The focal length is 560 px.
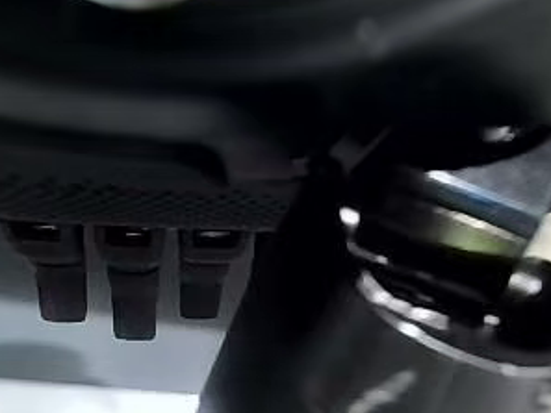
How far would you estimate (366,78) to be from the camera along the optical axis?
0.180 ft

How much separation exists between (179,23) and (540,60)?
3.1cm

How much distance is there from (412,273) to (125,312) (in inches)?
4.94

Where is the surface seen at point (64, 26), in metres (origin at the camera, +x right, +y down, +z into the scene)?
(-0.020, -0.016, 0.054)

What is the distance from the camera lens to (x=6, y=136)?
6.0 cm

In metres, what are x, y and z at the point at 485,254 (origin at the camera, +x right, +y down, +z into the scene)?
(0.021, 0.005, 0.062)

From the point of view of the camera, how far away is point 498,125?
0.061 meters

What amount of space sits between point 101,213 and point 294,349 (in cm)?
3.6

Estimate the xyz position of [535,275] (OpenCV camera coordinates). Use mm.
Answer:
(29, 8, 69)

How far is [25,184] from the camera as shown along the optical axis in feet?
0.230

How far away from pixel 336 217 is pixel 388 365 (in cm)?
1.6

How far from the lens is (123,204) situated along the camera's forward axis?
76 mm

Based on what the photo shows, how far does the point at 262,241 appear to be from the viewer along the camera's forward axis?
84 mm

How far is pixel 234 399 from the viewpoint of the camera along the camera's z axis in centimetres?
6.8

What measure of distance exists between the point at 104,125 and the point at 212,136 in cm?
1.1

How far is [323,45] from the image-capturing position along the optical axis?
0.053 metres

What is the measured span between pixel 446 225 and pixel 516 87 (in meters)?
0.013

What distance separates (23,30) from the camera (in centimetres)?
5.4
